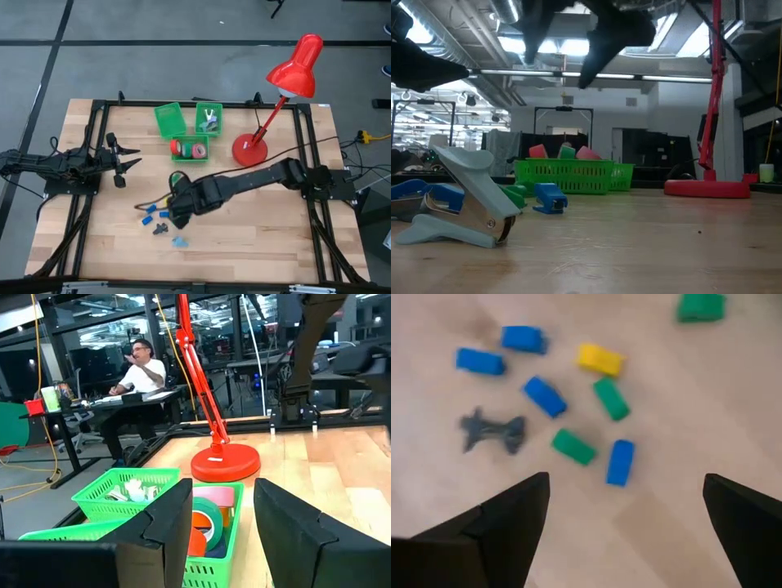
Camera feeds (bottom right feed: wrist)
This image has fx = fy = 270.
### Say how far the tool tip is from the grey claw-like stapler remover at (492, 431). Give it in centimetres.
The gap is 18.0 centimetres.

